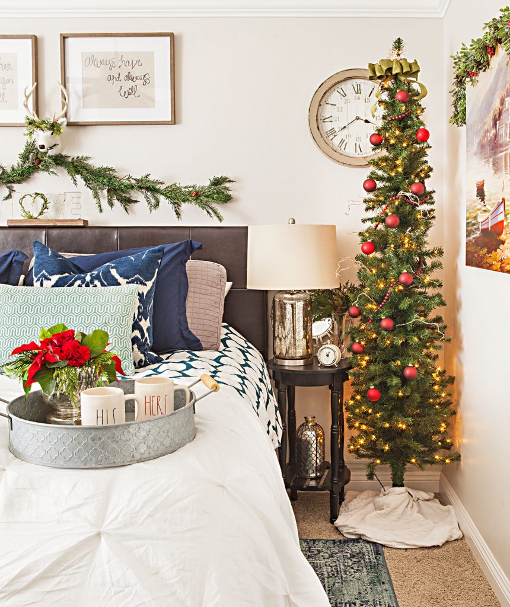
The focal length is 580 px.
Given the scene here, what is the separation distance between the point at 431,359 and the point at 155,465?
171 centimetres

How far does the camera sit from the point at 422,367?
8.41 feet

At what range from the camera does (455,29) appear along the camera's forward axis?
2709 millimetres

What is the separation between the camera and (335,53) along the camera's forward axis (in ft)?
9.70

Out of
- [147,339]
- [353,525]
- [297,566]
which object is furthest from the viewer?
[353,525]

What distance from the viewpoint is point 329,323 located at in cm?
279

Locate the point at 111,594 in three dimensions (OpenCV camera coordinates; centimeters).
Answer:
(-23, 47, 94)

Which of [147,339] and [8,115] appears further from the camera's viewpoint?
[8,115]

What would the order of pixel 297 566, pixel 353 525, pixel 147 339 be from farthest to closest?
pixel 353 525 → pixel 147 339 → pixel 297 566

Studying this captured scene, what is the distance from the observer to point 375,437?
2641mm

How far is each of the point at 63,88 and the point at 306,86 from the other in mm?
1222

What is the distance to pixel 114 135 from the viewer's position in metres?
2.99

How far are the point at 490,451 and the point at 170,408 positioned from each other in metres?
1.43

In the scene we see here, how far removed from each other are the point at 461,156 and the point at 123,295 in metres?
1.64

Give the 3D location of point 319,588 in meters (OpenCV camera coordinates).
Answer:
(0.13, 0.59, 1.20)

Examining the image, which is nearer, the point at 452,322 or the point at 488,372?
the point at 488,372

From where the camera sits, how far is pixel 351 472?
3.06 metres

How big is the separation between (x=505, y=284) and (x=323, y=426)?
4.56 feet

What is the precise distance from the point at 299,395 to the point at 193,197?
46.1 inches

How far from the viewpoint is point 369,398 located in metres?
2.60

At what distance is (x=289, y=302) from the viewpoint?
2.67 meters

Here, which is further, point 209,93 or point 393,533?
point 209,93

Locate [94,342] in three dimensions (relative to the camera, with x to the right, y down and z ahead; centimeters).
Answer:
(-39, 10, 141)
